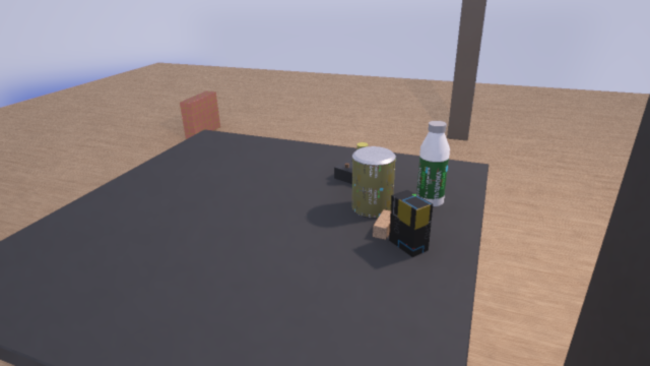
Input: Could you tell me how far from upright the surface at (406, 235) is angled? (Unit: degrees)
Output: 0°
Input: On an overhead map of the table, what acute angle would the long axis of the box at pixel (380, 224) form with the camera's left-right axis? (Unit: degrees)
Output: 66°
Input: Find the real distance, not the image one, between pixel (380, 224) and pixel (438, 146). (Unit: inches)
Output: 6.8 inches
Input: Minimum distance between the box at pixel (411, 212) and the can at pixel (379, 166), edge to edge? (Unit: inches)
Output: 2.4 inches
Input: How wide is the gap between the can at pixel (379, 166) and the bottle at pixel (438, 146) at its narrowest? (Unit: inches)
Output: 2.1 inches
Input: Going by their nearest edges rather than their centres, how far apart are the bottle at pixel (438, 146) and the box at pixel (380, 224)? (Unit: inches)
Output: 3.4 inches
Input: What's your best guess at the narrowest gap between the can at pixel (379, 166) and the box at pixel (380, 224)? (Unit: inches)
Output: 0.3 inches
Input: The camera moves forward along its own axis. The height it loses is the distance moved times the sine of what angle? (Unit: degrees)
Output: 27°
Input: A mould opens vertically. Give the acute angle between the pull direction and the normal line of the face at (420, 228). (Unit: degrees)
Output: 90°
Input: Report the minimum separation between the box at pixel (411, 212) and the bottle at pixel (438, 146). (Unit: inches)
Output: 4.3 inches
